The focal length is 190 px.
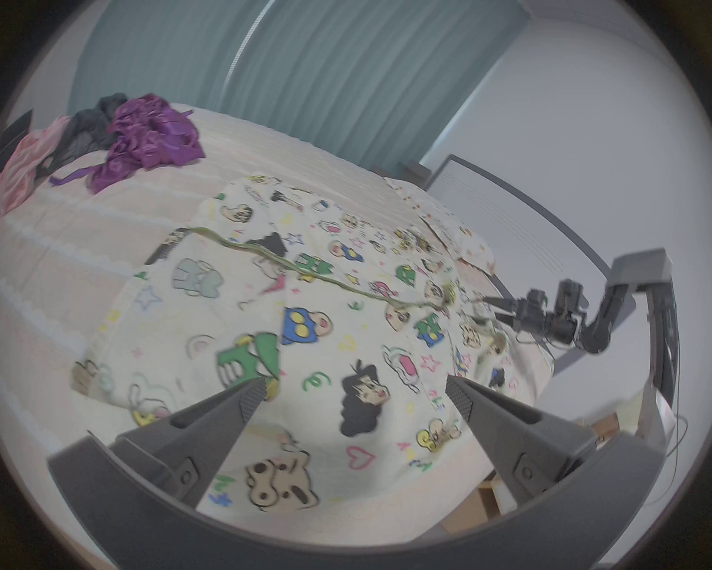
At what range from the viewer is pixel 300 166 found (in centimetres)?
50.8

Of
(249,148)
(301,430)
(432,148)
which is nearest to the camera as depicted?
(301,430)

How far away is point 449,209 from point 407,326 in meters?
1.195

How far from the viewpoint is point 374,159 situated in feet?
4.815

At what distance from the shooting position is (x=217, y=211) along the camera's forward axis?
0.187m

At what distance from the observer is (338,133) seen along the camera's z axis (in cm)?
117.5

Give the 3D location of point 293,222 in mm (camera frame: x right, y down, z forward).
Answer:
(-88, -91, 262)

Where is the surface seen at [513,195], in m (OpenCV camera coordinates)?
(0.857, -0.483, 0.790)

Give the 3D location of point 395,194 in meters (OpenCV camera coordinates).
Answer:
(0.210, -0.468, 0.925)

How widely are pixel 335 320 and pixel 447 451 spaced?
0.557 ft

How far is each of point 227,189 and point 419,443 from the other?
389mm

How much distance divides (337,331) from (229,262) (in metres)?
0.127

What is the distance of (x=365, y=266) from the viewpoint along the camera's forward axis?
0.287 m

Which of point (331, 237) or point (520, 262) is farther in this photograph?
point (520, 262)

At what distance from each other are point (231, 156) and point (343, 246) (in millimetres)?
364

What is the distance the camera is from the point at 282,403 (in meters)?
0.112

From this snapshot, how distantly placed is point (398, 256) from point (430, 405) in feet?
0.897

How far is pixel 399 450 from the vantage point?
0.122 meters

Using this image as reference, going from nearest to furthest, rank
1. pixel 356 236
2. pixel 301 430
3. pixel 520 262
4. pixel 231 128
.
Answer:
pixel 301 430 < pixel 356 236 < pixel 231 128 < pixel 520 262

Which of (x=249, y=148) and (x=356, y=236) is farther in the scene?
(x=249, y=148)

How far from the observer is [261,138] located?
0.576 meters

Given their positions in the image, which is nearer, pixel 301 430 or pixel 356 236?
pixel 301 430

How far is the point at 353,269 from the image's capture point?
27.4 centimetres
